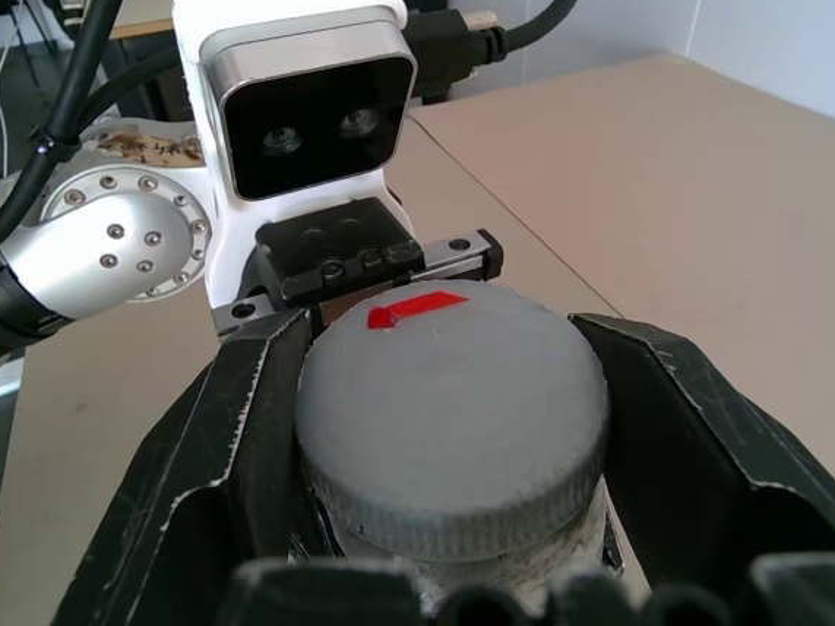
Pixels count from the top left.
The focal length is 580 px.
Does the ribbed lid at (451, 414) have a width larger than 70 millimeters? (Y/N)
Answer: N
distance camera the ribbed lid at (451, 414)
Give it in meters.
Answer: 0.08
